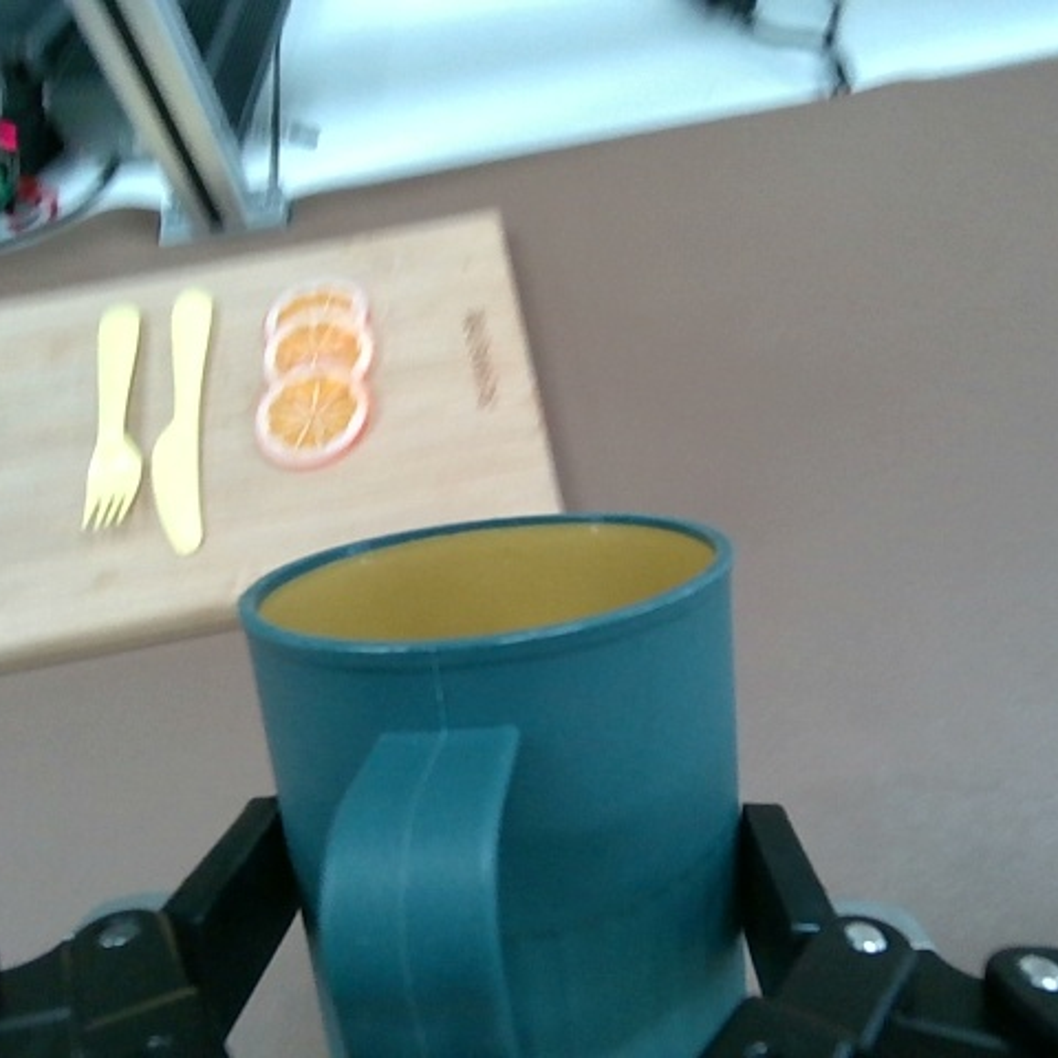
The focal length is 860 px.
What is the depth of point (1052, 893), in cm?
29.4
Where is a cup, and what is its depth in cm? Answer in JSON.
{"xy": [499, 699], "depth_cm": 10.3}
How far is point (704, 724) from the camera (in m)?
0.120
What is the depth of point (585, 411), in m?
0.434
